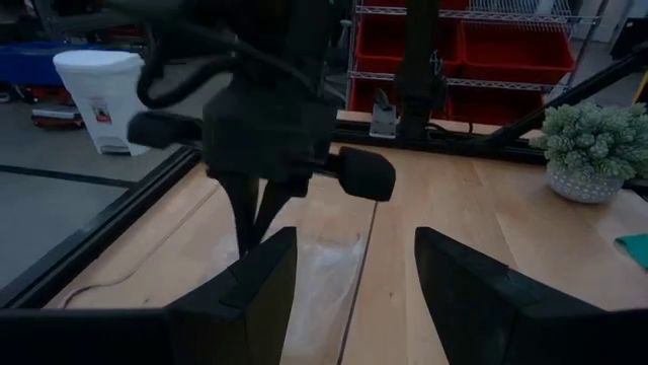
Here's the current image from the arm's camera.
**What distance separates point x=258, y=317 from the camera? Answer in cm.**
6.5 cm.

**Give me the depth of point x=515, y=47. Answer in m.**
1.777 m.

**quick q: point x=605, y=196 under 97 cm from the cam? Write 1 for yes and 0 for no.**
1

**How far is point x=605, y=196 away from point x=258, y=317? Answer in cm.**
57.6 cm.

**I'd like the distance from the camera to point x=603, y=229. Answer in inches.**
17.3 in.

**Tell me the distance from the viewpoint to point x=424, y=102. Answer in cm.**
58.7 cm.

